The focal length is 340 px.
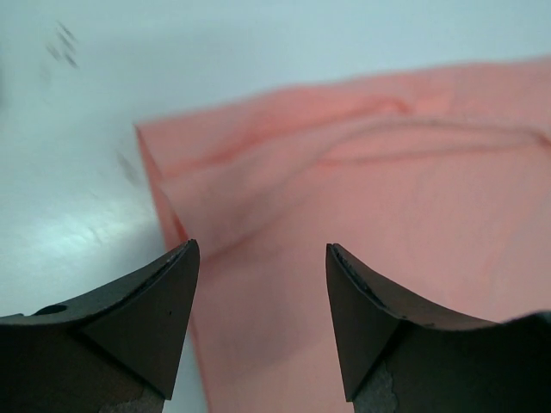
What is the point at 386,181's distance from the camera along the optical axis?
293mm

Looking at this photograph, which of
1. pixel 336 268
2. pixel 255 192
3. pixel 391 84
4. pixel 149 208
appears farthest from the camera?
pixel 391 84

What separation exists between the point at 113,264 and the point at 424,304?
0.20m

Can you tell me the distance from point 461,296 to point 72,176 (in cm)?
33.6

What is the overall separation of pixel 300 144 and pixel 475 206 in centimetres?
19.2

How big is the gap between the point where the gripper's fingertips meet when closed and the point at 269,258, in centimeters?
10.4

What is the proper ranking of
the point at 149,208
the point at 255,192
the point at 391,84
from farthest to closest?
the point at 391,84
the point at 255,192
the point at 149,208

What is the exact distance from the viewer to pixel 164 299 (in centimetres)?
10.6

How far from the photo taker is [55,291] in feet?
0.67

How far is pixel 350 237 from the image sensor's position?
0.28 meters

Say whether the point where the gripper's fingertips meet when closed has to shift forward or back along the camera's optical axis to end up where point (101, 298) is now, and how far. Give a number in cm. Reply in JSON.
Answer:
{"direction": "back", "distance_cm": 6.7}

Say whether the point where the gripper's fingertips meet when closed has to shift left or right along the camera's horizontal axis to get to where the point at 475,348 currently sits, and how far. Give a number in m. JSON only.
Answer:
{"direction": "right", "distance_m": 0.033}

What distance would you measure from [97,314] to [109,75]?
0.20 m

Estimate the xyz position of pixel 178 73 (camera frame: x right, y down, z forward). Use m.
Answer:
(-0.069, -0.097, 0.240)

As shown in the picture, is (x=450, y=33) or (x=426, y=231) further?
(x=450, y=33)

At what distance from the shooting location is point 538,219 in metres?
0.36

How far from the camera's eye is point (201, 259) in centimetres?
23.4

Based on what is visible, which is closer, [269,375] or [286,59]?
[269,375]

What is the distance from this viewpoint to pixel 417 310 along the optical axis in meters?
0.08

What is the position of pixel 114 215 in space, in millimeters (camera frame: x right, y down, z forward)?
(-104, 4, 219)

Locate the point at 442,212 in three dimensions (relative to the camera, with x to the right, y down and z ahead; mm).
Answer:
(156, 4, 312)

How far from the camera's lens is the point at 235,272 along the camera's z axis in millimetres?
242

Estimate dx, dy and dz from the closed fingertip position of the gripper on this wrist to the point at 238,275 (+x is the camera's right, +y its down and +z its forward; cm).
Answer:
(-1.9, 3.1, 9.3)

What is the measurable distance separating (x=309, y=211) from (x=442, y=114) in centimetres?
17.0

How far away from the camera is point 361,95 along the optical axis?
0.29 m

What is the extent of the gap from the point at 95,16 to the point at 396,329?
26.4cm
